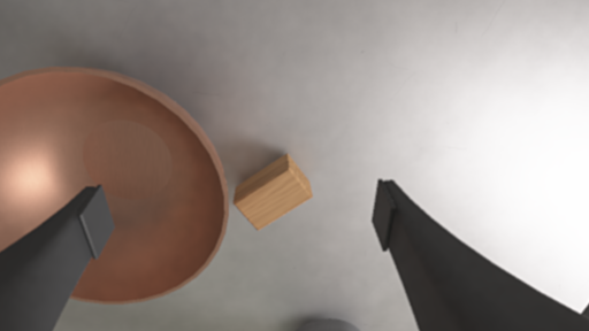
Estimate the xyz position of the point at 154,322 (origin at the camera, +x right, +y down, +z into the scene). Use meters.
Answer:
(-0.152, 0.170, 0.393)

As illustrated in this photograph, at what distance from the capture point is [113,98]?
0.27 metres

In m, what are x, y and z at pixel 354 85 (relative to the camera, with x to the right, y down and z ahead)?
(0.049, -0.065, 0.294)

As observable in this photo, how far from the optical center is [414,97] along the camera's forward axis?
30.2 centimetres

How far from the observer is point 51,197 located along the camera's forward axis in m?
0.30

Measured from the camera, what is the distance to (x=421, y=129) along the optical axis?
12.39 inches

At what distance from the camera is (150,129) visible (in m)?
0.29

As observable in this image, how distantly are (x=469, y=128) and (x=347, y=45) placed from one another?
5.15 inches

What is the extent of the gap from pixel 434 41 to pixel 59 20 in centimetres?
28.5

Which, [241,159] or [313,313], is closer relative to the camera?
[241,159]

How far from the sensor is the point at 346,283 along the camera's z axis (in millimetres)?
385

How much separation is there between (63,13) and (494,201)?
39.9 cm

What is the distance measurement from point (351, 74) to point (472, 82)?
0.328ft

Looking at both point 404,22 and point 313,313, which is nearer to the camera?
point 404,22

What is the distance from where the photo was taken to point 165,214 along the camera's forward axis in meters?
0.32

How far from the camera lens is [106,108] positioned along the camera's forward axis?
28.1cm
